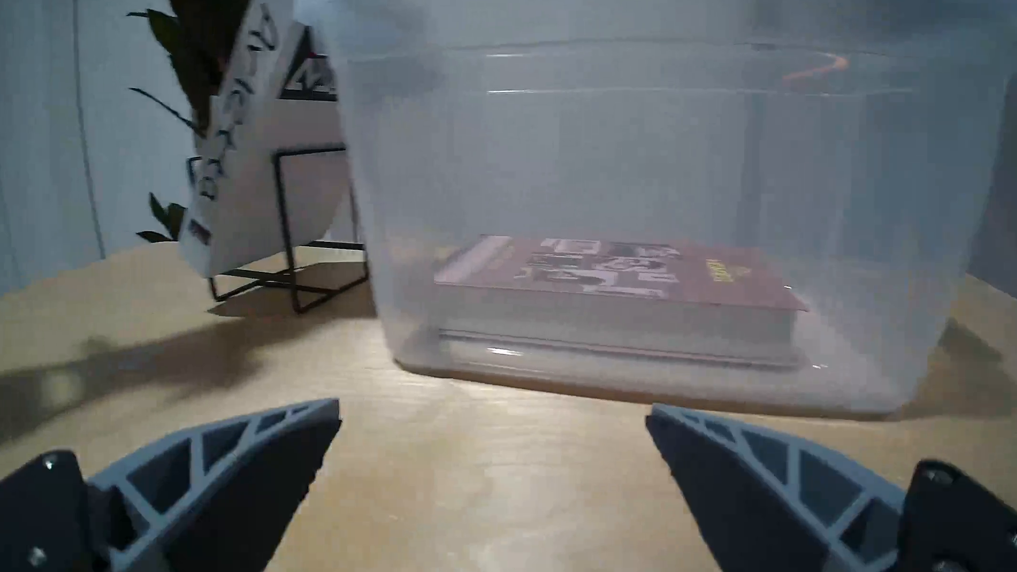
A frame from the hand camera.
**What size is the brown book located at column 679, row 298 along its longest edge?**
20.8 cm

